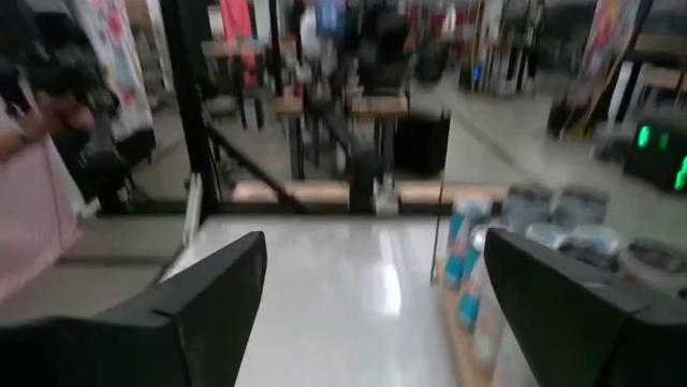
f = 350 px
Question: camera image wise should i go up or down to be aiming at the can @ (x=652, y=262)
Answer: down

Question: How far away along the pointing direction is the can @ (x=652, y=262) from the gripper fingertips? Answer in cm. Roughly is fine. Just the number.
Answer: 19

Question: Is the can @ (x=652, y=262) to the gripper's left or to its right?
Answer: right

